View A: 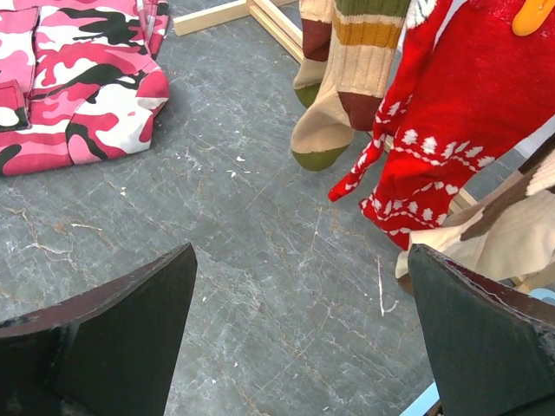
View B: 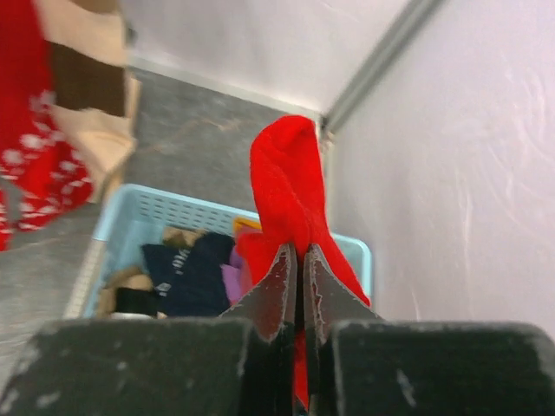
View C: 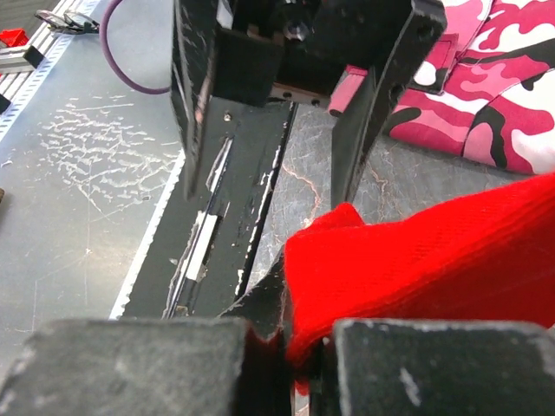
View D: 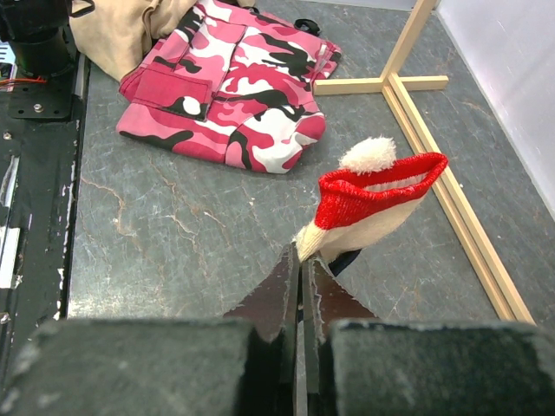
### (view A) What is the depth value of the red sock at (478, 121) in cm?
21.7

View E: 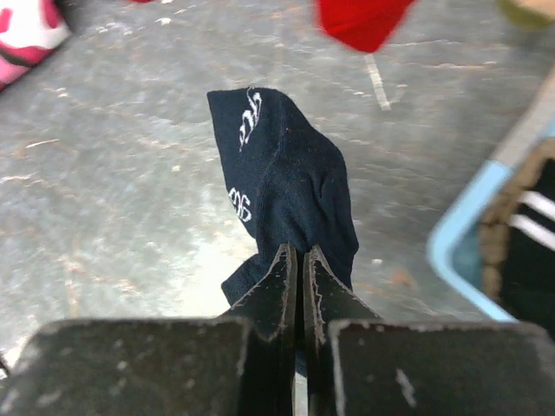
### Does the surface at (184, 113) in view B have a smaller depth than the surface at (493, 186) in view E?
No

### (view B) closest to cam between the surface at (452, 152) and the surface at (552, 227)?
surface at (552, 227)

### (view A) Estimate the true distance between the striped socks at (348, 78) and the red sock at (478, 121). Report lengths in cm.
11.2

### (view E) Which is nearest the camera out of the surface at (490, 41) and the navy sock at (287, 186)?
navy sock at (287, 186)

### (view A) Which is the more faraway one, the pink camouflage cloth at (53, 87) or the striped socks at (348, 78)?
pink camouflage cloth

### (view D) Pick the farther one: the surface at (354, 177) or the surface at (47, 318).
surface at (47, 318)

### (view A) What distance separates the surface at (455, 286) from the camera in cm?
9.9

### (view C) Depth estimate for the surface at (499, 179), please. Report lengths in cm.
31.4

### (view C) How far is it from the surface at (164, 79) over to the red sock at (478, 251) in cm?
55.4

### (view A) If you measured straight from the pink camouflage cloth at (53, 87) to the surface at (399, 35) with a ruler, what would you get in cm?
43.2

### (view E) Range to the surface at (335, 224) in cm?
14.5

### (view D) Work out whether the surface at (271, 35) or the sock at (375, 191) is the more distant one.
surface at (271, 35)

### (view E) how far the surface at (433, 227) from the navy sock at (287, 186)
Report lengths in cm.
16.5

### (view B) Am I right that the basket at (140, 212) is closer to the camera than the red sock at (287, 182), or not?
No

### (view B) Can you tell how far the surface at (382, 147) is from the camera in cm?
47.7

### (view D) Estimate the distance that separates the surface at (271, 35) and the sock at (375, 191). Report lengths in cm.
56.9

